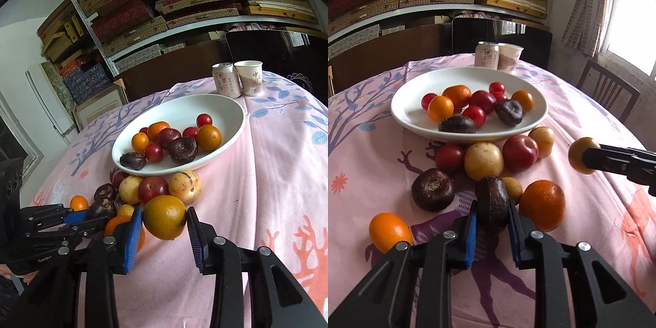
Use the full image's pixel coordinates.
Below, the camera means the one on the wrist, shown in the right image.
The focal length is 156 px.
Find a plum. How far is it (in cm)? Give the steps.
Position in the image: (520, 153)
Opposite edges: (517, 135), (524, 171)
Size in the image = √((524 − 517)² + (171 − 135)²) = 37 px
Actual size ≈ 3.9 cm
Distance from the camera = focal length × actual size ÷ size in the image = 156 × 3.9 ÷ 37 = 16.4 cm
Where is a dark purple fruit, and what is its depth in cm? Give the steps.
Position in the image: (493, 202)
Opposite edges: (477, 204), (509, 201)
Size in the image = √((509 − 477)² + (204 − 201)²) = 32 px
Actual size ≈ 2.3 cm
Distance from the camera = focal length × actual size ÷ size in the image = 156 × 2.3 ÷ 32 = 11.2 cm
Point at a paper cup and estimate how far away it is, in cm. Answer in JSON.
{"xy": [510, 59], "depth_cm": 35.1}
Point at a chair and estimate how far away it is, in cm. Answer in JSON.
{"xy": [608, 91], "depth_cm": 61.2}
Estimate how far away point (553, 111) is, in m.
0.281
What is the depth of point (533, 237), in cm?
7.5
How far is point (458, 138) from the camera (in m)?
0.152
